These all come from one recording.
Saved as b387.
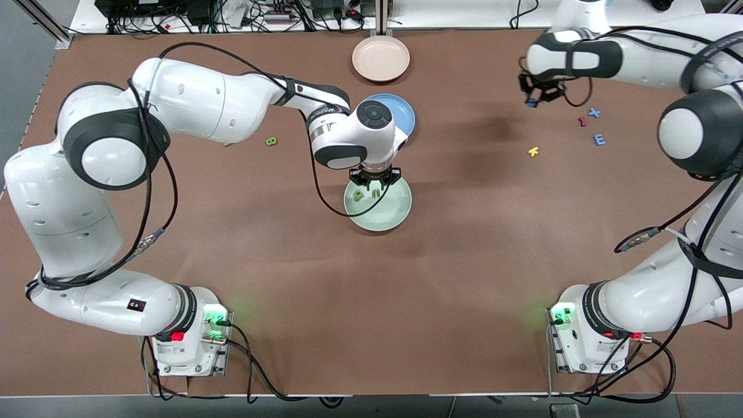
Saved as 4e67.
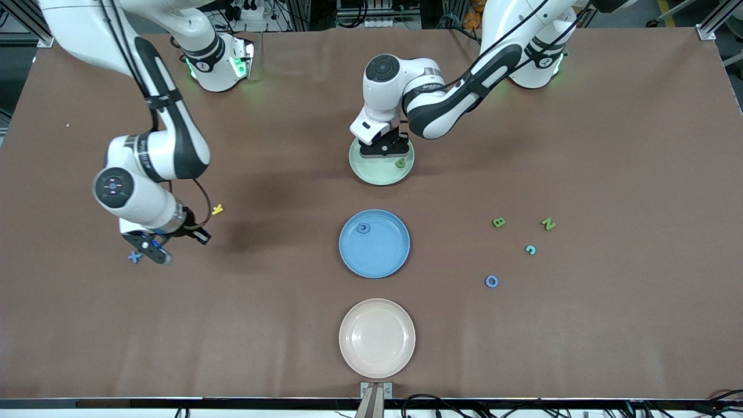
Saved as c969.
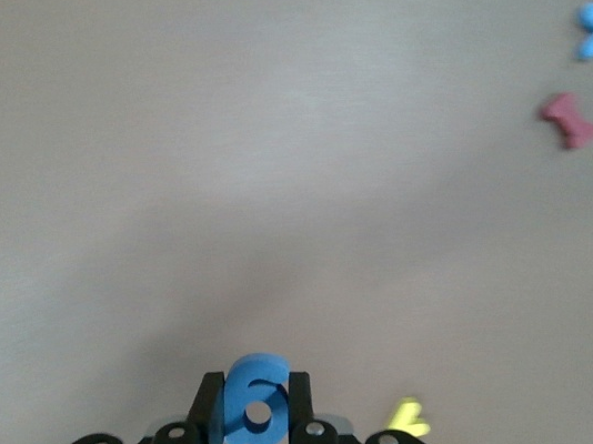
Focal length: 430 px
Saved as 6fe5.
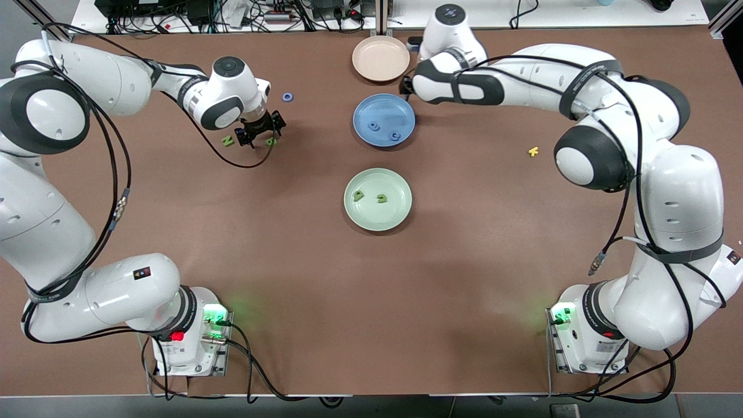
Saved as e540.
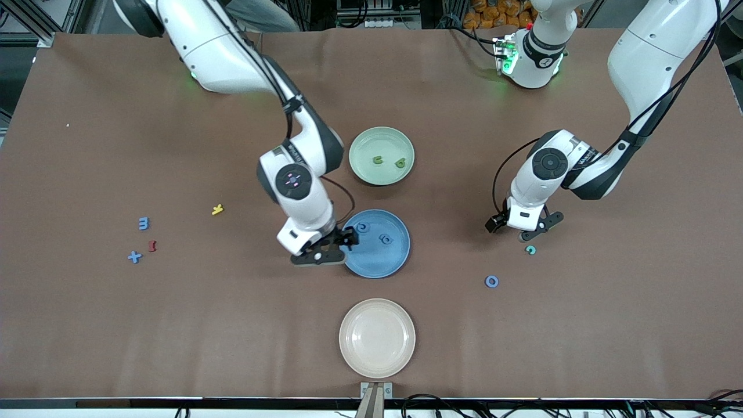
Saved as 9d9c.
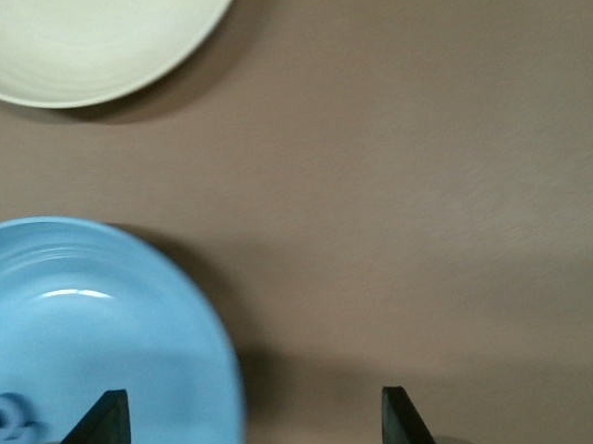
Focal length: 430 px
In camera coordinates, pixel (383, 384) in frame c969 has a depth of 265mm.
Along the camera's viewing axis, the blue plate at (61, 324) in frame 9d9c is 228mm out.
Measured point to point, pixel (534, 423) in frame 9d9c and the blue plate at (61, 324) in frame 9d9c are 258mm apart.
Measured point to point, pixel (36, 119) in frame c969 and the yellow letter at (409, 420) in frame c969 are 281mm apart.
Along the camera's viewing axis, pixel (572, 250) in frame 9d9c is 225mm out.
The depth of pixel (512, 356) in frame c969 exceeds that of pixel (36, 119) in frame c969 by 38mm.
